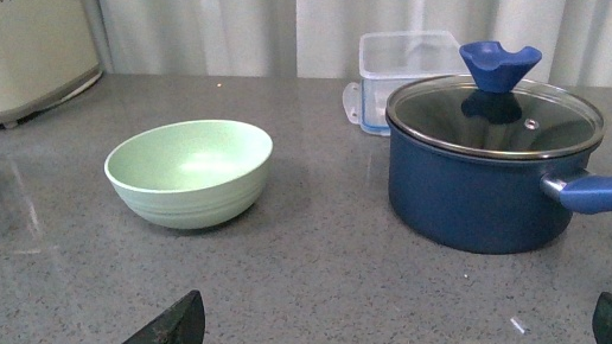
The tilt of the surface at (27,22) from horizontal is 90°.
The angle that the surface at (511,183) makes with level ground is 85°.
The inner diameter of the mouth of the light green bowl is 127 mm.
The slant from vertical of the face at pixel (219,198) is 15°.
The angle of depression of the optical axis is 28°.
